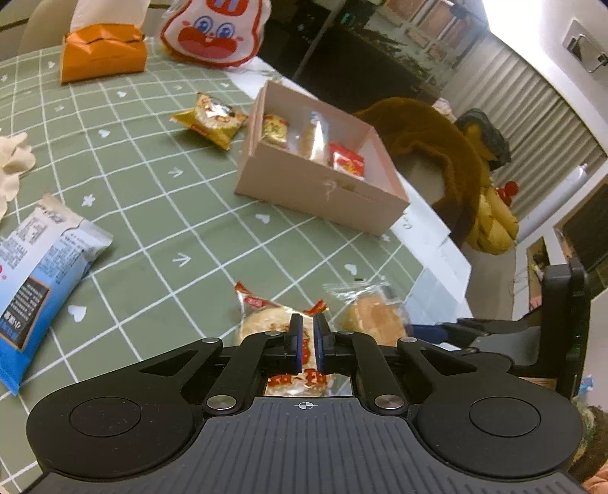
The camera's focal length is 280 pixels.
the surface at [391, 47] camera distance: 6 ft
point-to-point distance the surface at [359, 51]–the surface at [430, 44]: 2 ft
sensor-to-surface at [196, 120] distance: 1 ft
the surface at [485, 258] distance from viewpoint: 9 ft
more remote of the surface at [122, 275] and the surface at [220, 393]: the surface at [122, 275]
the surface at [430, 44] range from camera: 5 ft
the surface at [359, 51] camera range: 6 ft
